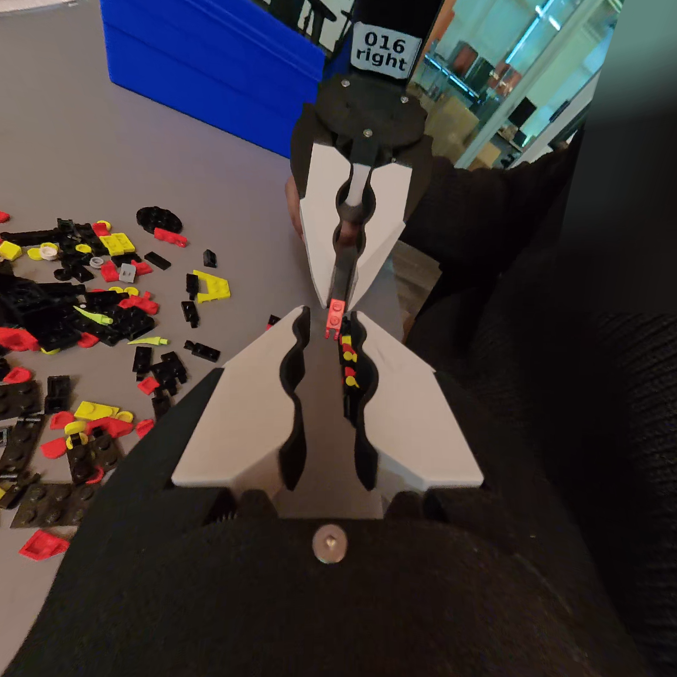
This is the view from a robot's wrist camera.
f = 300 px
Query: How big is the depth gap between the spot at pixel 587,393 and the spot at pixel 497,567?
Options: 130 mm | 35 mm | 67 mm | 18 mm
Result: 130 mm
Query: Tell me by how much the spot at pixel 477,368 is farther from the camera than the spot at pixel 642,516.
Options: 108 mm | 153 mm
Result: 108 mm
Query: What's the distance to the spot at pixel 420,279 from the camera position?
Options: 661 mm | 2095 mm | 371 mm | 1177 mm
Result: 2095 mm
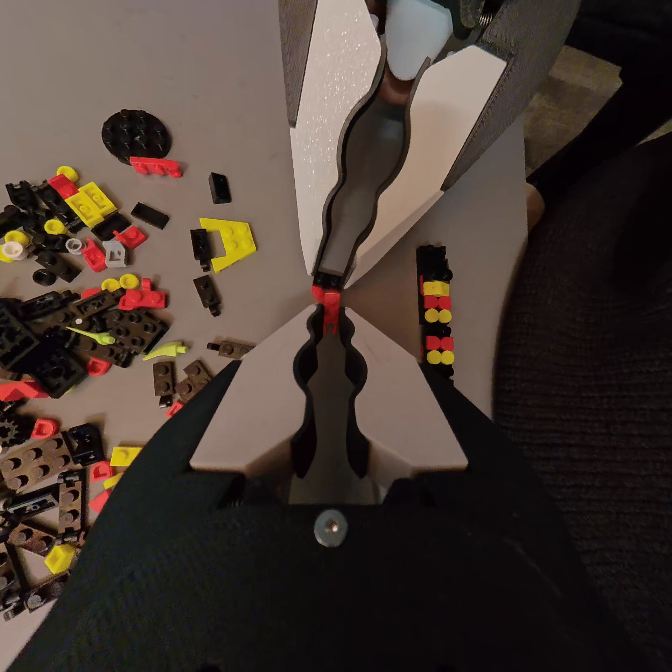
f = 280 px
Query: How big is the depth gap between the spot at pixel 268,88 and the spot at pixel 116,295?
Options: 16 mm | 65 mm | 26 mm | 41 mm
Result: 41 mm
Query: Tell me by how much the spot at pixel 68,309 is farther from the camera than the spot at pixel 465,17.
Options: 45 mm | 75 mm
Result: 45 mm
Query: What's the distance to the spot at pixel 618,189 from the camera position?
Options: 176 mm | 98 mm
Result: 176 mm
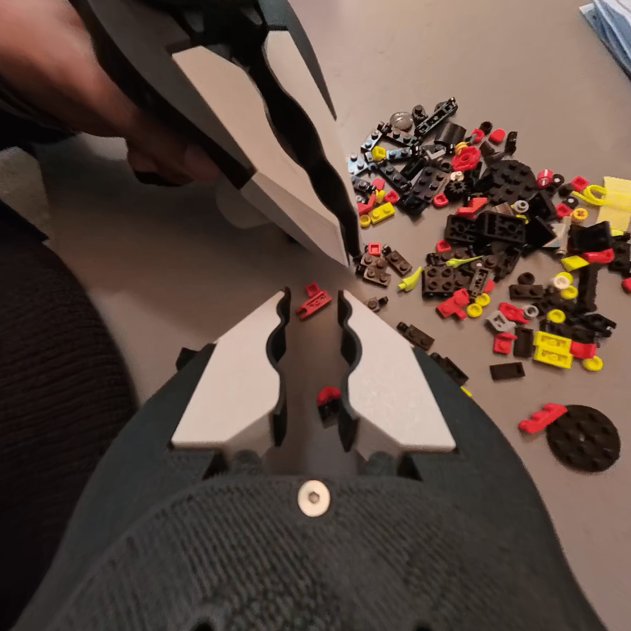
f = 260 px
Query: How big is the depth gap between the spot at pixel 60,464 and the spot at pixel 236,401?
Options: 38 mm | 15 mm | 23 mm | 60 mm
Result: 60 mm
Query: Tell me by how much the spot at pixel 400,58 is farther from the camera than the spot at pixel 305,453.
Options: 33 mm | 48 mm
Result: 48 mm
Query: What's the distance to the spot at pixel 251,260 from the camera position?
Options: 54 mm | 180 mm | 30 mm | 99 mm
Result: 180 mm
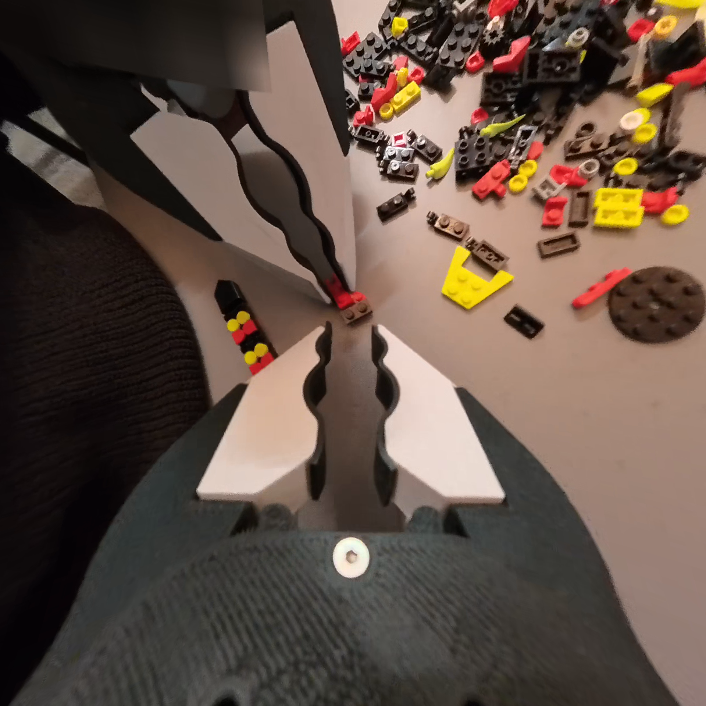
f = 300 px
Query: How big is the depth gap between the spot at pixel 68,237 and the spot at pixel 58,324?
Options: 36 mm | 8 mm | 17 mm
Result: 36 mm
Query: Tell me by how much the spot at pixel 173,413 is farther from the camera than the spot at pixel 338,58.
Options: 74 mm | 148 mm
Result: 74 mm
Query: What's the distance to the spot at pixel 473,186 from the camera position?
Options: 76 mm | 152 mm | 302 mm
Result: 152 mm
